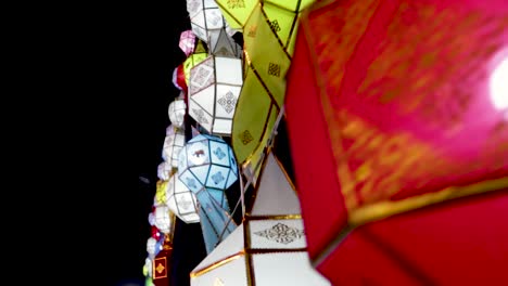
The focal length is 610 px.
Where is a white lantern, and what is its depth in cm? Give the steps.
Position in the image: (215, 92)
Edge pixels: (211, 133), (219, 56)
Size in the image = √((219 − 211)² + (133 − 56)²) = 77 px
Real size ≈ 26.0 cm
Distance = focal length × real size / size in the image = 610 × 26.0 / 77 = 206.0 cm
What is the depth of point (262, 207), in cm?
173.8
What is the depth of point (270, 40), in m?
1.559
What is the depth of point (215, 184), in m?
2.319
